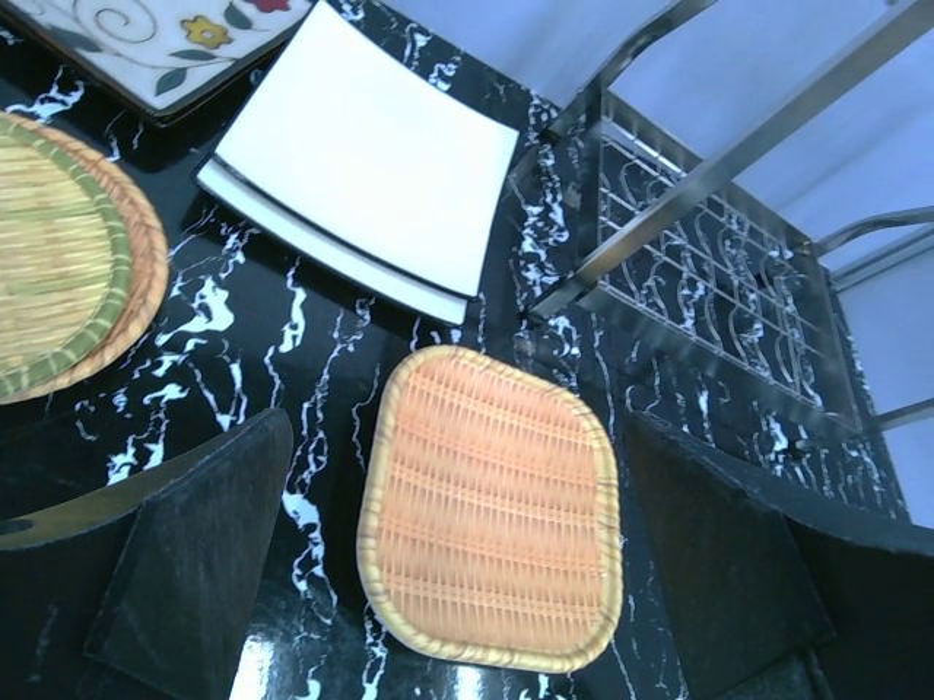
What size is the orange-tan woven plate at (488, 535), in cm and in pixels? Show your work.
Actual size ~ 19.9 cm
Opposite edges: (476, 662), (518, 370)
Size in the image = sqrt((518 - 476)**2 + (662 - 370)**2) = 295 px
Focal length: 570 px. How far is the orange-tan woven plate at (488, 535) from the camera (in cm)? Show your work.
Distance from the camera = focal length * actual size / size in the image = 570 * 19.9 / 295 = 38.5 cm
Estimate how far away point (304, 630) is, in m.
0.319
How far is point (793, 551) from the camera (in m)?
0.078
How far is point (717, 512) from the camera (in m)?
0.101
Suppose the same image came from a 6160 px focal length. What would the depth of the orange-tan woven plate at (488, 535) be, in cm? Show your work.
Distance from the camera = focal length * actual size / size in the image = 6160 * 19.9 / 295 = 415.5 cm
